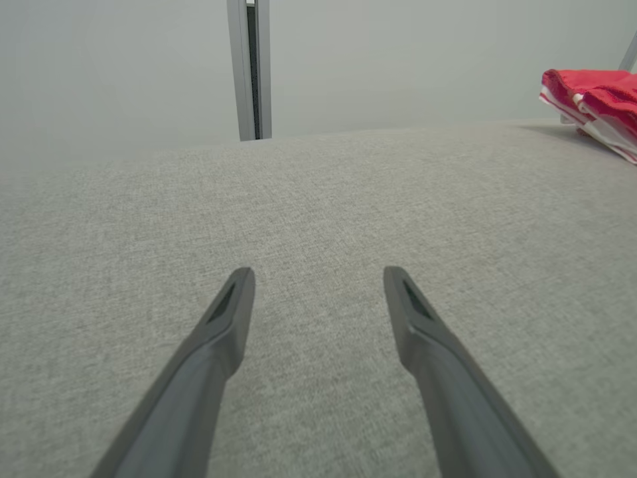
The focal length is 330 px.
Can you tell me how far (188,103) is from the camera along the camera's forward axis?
563 millimetres

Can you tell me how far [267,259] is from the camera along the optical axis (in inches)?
6.01

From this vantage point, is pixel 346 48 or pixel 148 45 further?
pixel 346 48

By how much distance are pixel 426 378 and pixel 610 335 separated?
112mm

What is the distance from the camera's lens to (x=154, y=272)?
5.66 inches

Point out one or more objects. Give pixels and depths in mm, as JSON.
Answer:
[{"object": "vertical post", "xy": [243, 67], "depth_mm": 570}]

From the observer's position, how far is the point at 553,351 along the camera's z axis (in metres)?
0.12

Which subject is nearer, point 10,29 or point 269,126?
point 10,29

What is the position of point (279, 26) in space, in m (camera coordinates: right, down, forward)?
(-0.065, -0.356, 0.550)

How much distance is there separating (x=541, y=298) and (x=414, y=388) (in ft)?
0.26

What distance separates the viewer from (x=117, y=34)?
474 millimetres

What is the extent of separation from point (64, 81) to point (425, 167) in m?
0.54

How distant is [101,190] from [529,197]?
283 mm

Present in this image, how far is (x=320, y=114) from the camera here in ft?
2.17

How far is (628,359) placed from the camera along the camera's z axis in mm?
118

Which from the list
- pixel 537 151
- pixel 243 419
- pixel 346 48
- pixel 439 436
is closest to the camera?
pixel 439 436

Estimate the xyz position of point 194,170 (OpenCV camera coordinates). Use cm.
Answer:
(-8.9, -4.9, 23.6)

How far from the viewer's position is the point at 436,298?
137mm
